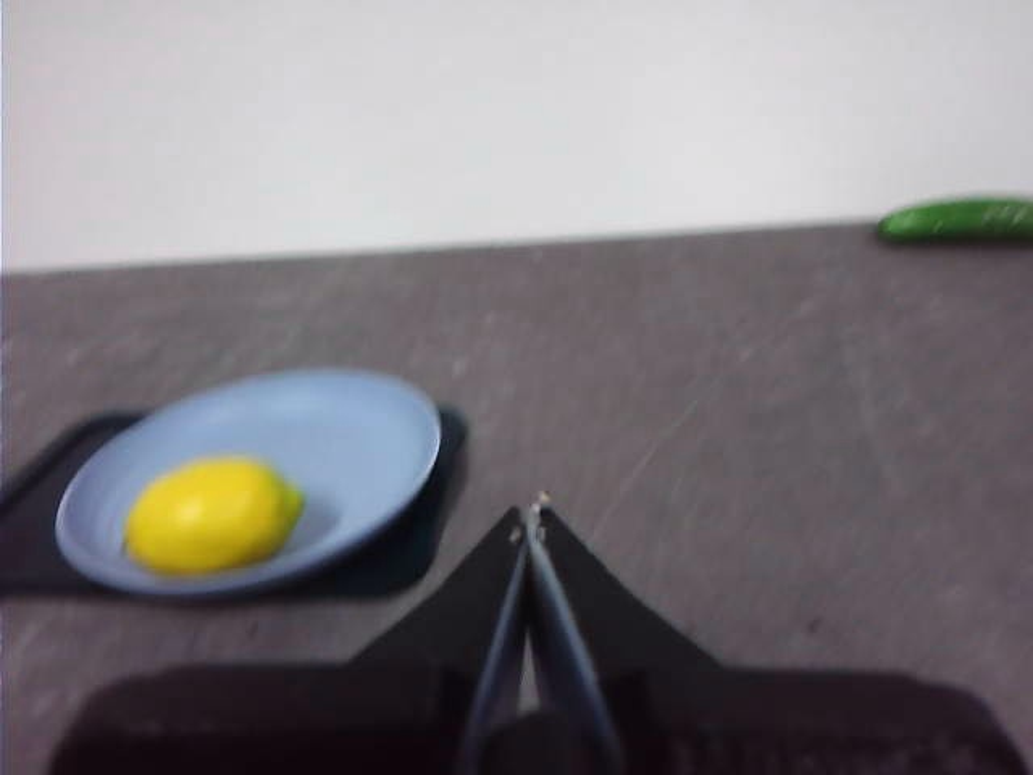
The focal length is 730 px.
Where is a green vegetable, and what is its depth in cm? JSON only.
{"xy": [956, 220], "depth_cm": 70.4}
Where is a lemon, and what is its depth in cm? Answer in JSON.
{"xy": [210, 512], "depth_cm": 33.5}
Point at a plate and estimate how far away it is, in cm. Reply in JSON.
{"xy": [347, 438], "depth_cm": 45.9}
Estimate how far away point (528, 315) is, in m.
0.636
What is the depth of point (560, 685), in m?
0.096
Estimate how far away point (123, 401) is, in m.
0.551
